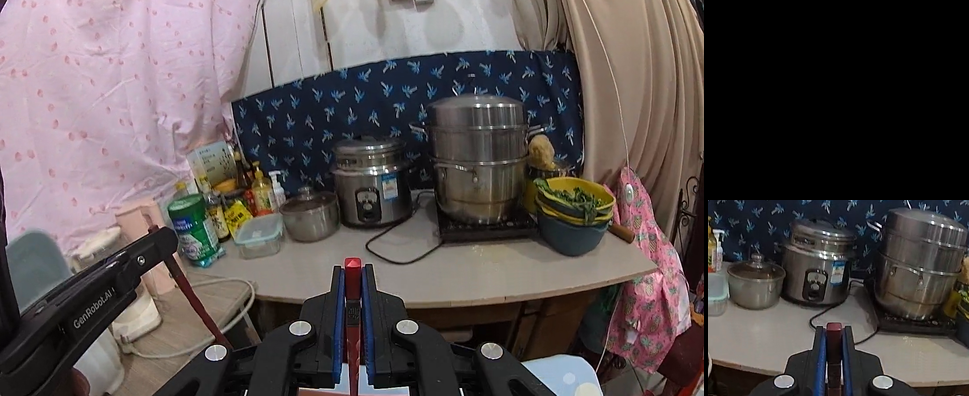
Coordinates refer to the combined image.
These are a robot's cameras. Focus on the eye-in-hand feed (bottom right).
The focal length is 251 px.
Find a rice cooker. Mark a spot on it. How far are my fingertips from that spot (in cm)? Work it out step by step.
Where the fingertips would meet: at (833, 332), depth ≈ 13.1 cm
Rice cooker: at (819, 264), depth ≈ 76.8 cm
Forward = object depth - fingertip depth = 76.8 - 13.1 = 63.7 cm
Right of the fingertips ≈ -4.4 cm
Down from the fingertips ≈ -4.3 cm
Straight-line distance = √(forward² + right² + down²) = √(63.7² + (-4.4)² + (-4.3)²) = 64.0 cm
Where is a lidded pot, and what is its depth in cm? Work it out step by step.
Location: (756, 282)
Edges: (728, 275), (782, 288)
Size in pixels = √((782 - 728)² + (288 - 275)²) = 56 px
Real size ≈ 17.2 cm
Distance from the camera = focal length · real size / size in pixels = 251 · 17.2 / 56 = 77.1 cm
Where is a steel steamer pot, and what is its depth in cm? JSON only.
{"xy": [922, 264], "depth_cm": 68.5}
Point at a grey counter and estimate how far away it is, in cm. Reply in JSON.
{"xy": [767, 333], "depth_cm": 64.1}
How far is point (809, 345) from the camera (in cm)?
62.0
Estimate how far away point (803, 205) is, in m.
0.990
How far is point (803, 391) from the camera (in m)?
0.078
